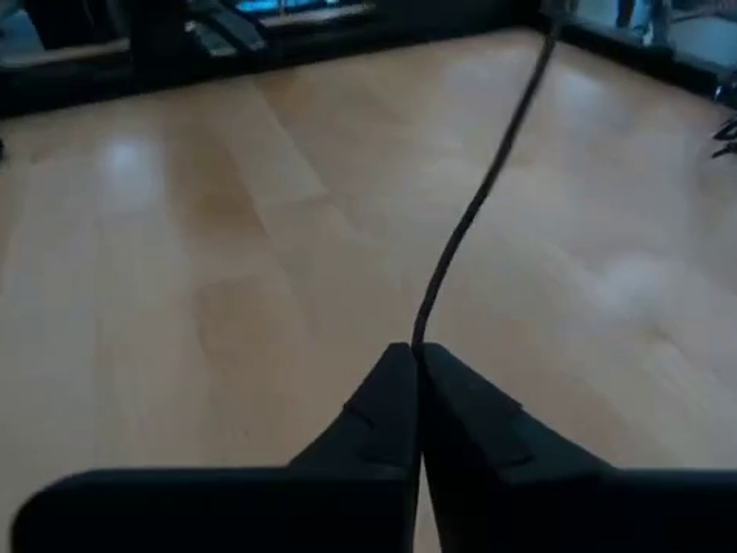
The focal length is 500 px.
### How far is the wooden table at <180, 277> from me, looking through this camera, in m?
Approximately 0.239 m.

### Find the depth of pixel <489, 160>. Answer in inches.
Approximately 12.3 in.

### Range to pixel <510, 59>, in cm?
Approximately 45.2 cm.

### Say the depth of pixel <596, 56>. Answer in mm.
Approximately 450 mm.

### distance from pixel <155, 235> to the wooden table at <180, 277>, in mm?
Approximately 42 mm.

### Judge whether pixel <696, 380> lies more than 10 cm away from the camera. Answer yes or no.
Yes.

